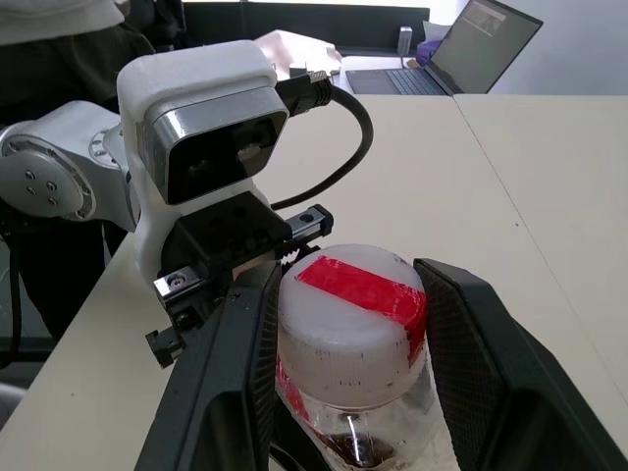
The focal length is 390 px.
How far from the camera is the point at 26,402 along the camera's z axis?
0.856ft

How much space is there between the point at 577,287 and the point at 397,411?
0.980 feet

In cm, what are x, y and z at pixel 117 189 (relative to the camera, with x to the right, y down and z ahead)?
(-10.1, -2.4, 20.2)

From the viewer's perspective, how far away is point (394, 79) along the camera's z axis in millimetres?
1023

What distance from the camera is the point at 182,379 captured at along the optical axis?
0.063 meters

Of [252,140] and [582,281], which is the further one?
[582,281]

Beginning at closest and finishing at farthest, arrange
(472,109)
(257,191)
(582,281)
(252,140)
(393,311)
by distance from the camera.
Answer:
1. (393,311)
2. (252,140)
3. (257,191)
4. (582,281)
5. (472,109)

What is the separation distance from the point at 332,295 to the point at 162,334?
82 millimetres

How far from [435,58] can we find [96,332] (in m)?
1.079

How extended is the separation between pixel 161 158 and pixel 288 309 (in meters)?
0.056

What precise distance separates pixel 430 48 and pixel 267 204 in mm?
1115

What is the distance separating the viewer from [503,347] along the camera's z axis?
0.064 meters

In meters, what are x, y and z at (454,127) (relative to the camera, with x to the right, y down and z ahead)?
(0.207, -0.156, 0.550)

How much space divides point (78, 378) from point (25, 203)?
130 mm

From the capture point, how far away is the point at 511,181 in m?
0.444

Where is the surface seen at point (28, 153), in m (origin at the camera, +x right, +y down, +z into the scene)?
(-0.146, -0.043, 0.198)

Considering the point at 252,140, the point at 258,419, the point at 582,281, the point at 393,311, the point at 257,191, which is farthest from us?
the point at 582,281

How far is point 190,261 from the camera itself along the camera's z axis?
0.144m

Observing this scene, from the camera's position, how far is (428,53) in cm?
109.2

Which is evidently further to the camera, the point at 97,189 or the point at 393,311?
the point at 97,189

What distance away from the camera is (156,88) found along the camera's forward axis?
0.103 meters

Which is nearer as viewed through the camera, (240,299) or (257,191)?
(240,299)

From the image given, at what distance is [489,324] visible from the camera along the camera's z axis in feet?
0.224
